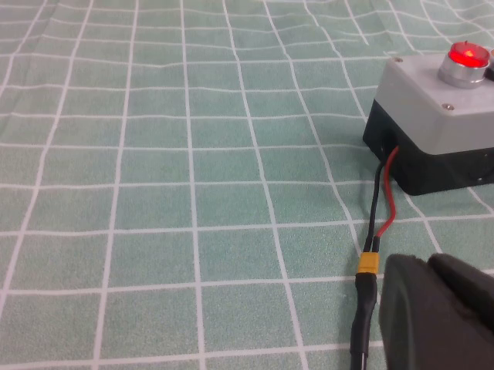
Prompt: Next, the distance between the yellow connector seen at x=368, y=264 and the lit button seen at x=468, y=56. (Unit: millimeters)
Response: Best guess: 143 mm.

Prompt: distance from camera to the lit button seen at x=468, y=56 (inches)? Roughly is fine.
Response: Around 11 in.

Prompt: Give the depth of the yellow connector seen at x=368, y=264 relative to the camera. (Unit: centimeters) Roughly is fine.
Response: Approximately 26 cm.

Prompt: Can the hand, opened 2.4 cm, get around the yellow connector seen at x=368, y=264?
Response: Yes

